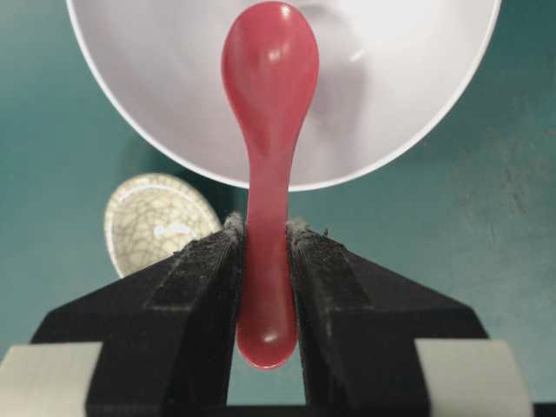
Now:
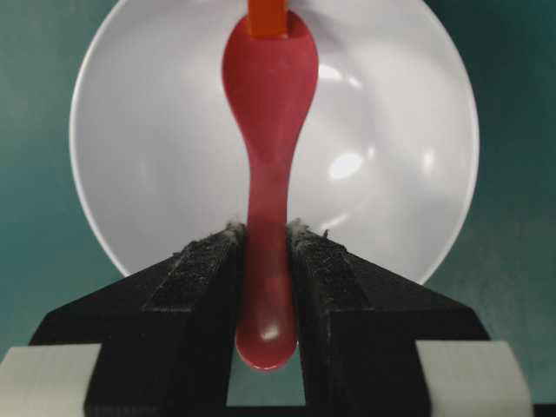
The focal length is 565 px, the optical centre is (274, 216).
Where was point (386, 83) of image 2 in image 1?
out of view
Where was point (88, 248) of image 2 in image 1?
[99, 107]
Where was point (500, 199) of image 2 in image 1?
[533, 49]
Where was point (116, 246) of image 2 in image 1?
[120, 83]
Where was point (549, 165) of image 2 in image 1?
out of view
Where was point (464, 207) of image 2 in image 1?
[489, 33]
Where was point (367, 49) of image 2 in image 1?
out of view
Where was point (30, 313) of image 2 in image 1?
[45, 175]
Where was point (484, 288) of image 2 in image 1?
[509, 149]
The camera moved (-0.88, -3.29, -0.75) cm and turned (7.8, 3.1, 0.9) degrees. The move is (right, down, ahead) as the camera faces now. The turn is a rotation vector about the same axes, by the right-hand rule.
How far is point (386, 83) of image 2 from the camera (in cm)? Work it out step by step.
In image 1: out of view, so can't triangulate
Estimated depth ~ 23.9 cm
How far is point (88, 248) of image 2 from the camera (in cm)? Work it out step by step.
In image 1: (99, 107)
Lens distortion: small
With the camera's turn undone = (99, 107) rotated by (-7.8, -3.1, -0.9) degrees = (67, 187)
Disparity in y = 187 - 248 = -61 px
Pixels from centre = 187 - 216 = -29 px
Depth = (focal length * move down - pixels from centre * move ahead) / disparity = (565 * (-3.29) - (-29) * (-0.75)) / (-61) = (-1858.85 - 21.75) / (-61) = -1880.6 / (-61) = 30.8 cm
